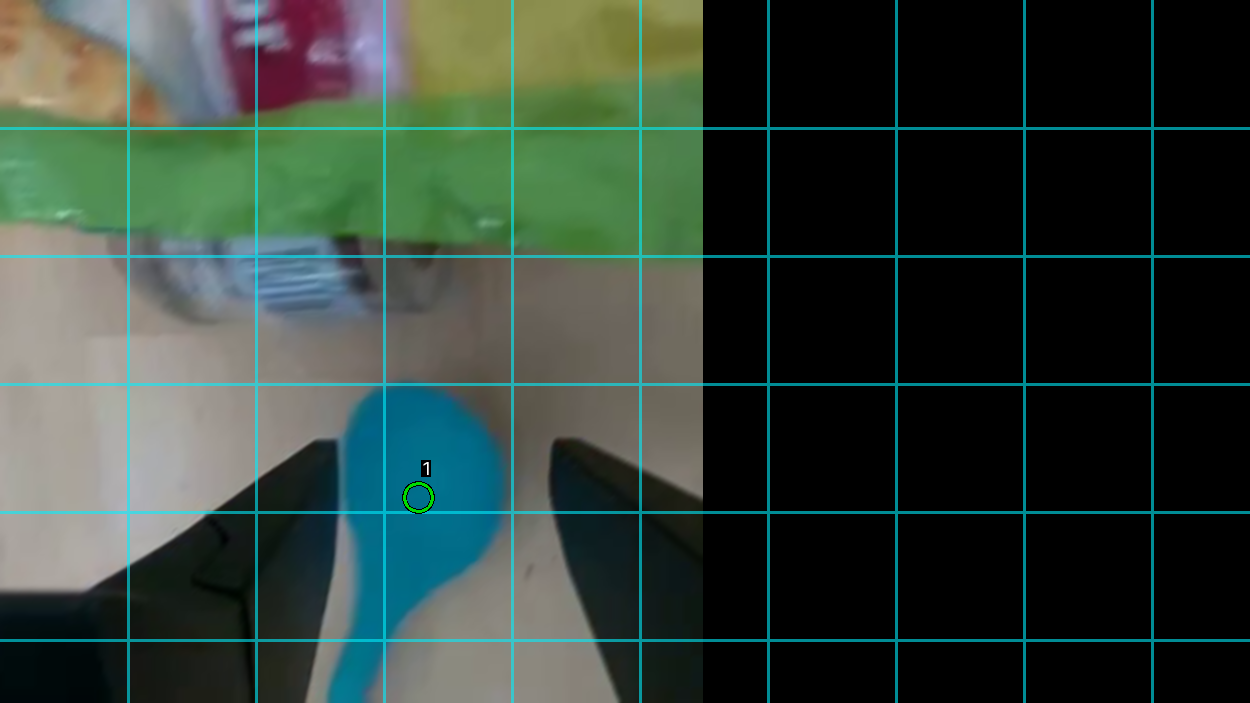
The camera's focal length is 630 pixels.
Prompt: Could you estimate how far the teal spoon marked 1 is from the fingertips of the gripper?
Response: 33 millimetres

